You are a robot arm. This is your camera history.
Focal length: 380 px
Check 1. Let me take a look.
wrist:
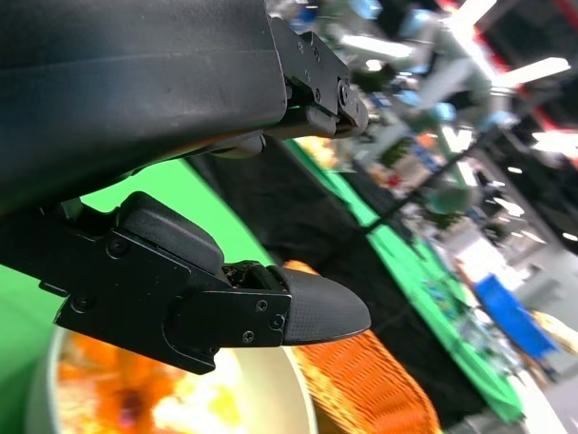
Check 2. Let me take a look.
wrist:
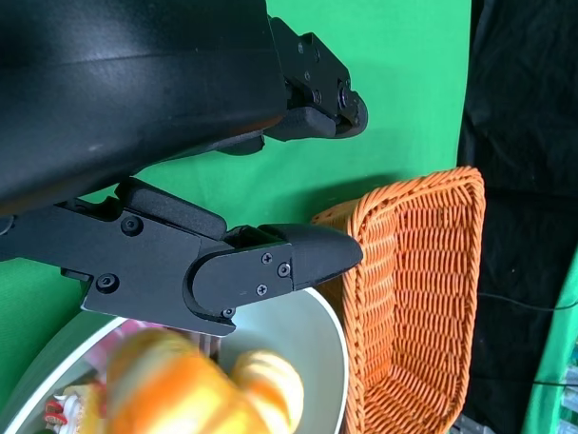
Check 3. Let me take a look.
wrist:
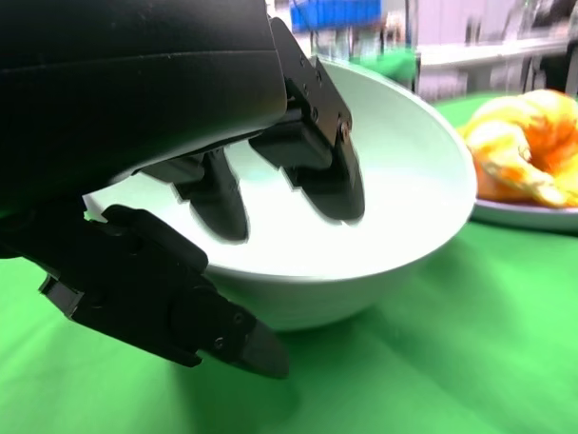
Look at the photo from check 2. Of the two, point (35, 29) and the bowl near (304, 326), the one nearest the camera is point (35, 29).
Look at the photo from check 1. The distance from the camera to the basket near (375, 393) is 51 cm.
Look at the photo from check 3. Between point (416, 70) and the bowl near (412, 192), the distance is 90 cm.
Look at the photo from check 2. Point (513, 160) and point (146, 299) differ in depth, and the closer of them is point (146, 299).
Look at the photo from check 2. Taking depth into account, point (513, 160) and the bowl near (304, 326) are 69 cm apart.
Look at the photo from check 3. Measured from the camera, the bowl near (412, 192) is 24 cm away.
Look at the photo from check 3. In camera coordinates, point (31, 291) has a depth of 28 cm.
